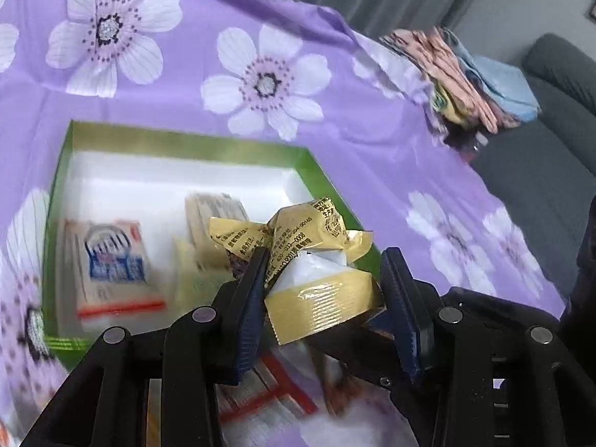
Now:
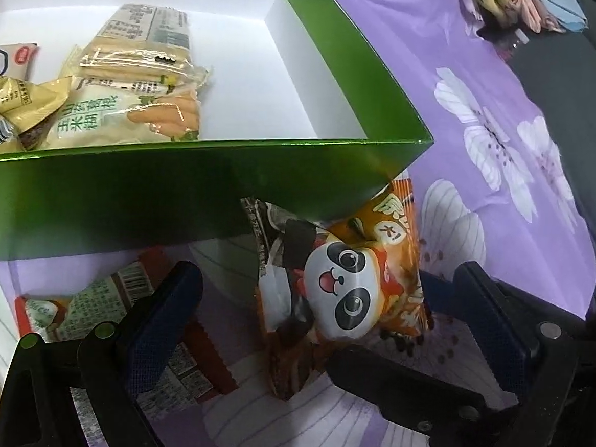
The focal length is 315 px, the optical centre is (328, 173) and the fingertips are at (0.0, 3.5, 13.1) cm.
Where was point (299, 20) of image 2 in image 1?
[307, 189]
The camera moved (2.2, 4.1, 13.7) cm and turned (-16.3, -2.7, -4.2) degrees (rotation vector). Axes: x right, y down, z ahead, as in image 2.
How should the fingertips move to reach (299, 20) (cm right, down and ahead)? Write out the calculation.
Match in image 1: (307, 189)
Lens distortion: too large to triangulate
Depth by eye ≈ 21.5 cm
Right of the camera ≈ -2.1 cm
Down from the camera ≈ -11.5 cm
From the fingertips = (right, down, depth) − fingertips = (-2.1, -11.5, 21.5) − (0.0, 3.5, 13.1) = (-2.1, -15.0, 8.4) cm
Would the fingertips close on that exact spot? no
